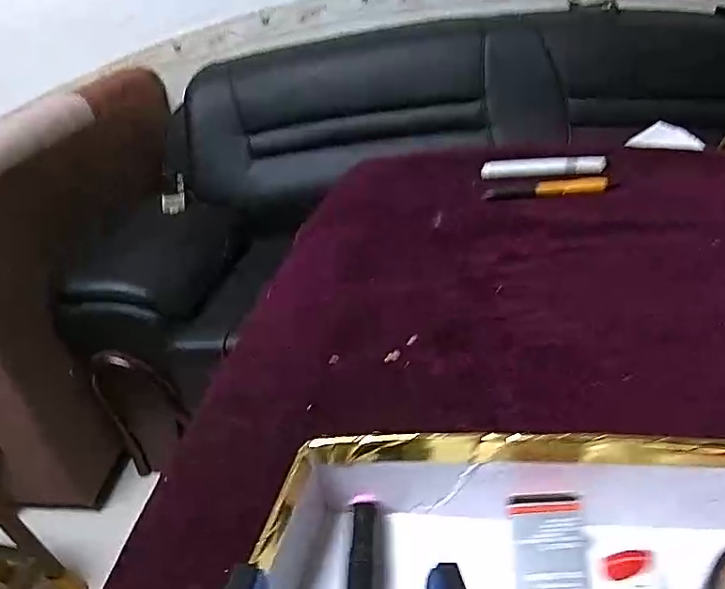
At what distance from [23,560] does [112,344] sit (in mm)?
487

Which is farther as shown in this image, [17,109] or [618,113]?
[17,109]

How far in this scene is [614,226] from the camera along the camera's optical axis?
0.42 meters

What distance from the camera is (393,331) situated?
345 millimetres

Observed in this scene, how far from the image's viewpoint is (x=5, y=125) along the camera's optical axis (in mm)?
1023

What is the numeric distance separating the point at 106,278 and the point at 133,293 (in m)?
0.08

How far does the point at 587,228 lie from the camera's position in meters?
0.43

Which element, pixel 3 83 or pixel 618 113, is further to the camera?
pixel 3 83

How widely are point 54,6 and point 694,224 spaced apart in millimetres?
1879

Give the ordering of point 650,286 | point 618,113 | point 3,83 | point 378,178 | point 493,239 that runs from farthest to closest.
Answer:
point 3,83 > point 618,113 > point 378,178 > point 493,239 > point 650,286

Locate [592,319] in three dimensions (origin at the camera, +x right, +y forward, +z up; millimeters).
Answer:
(135, 324, -10)

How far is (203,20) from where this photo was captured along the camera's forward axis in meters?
1.52

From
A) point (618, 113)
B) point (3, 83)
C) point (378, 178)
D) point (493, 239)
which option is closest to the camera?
point (493, 239)

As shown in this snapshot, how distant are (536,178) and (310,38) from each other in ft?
3.98

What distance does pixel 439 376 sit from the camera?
0.30 metres

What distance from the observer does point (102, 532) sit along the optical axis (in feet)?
3.71

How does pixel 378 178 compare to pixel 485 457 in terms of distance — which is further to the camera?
pixel 378 178

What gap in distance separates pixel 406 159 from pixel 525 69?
0.82 meters

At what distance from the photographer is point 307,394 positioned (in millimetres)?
307

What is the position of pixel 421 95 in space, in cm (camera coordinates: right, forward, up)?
(14.1, 133.7, 48.7)

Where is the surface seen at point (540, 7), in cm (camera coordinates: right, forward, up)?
(46.8, 137.2, 79.9)

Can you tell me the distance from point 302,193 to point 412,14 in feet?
1.98

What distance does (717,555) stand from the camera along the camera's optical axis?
0.571ft
